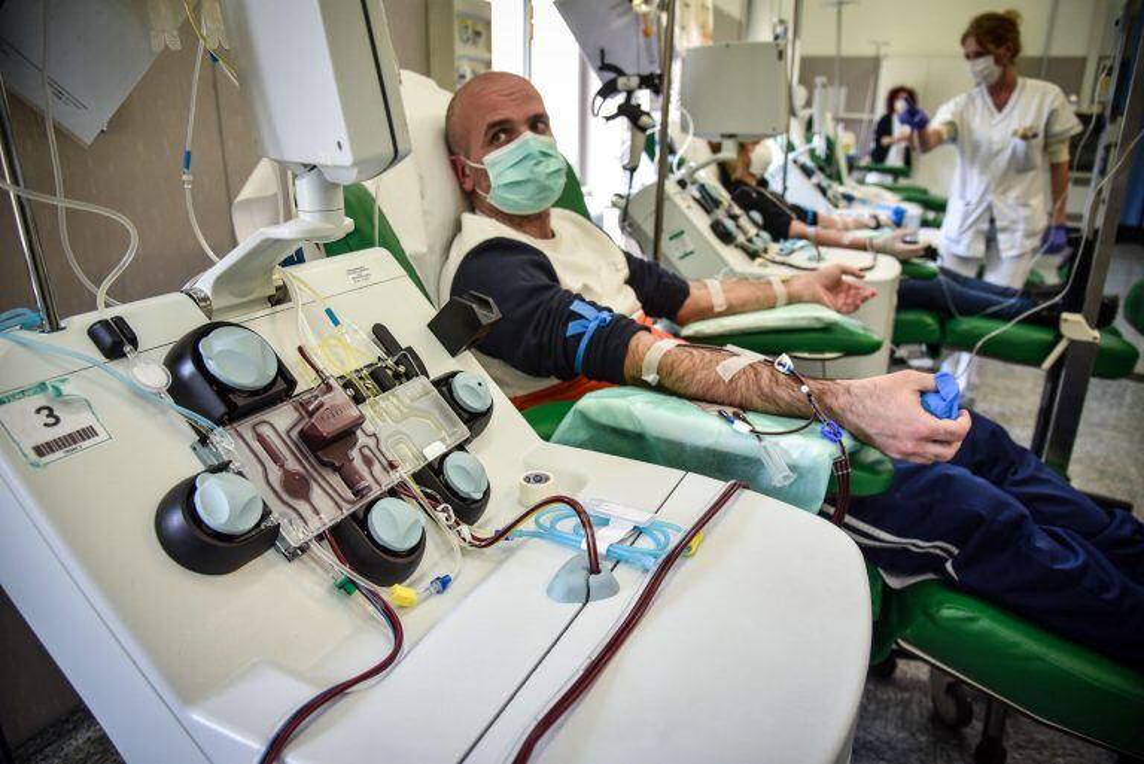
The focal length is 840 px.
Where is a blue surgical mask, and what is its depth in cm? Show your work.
Pixel: (523, 174)
Edge pixels: (478, 192), (563, 158)
Apparent span = sqrt((563 - 478)**2 + (192 - 158)**2) = 92 px
True span ~ 13.0 cm
Depth = focal length * true span / apparent span = 840 * 13.0 / 92 = 118.7 cm
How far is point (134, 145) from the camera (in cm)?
101.3
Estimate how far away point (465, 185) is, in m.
1.26
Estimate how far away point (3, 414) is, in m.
0.58
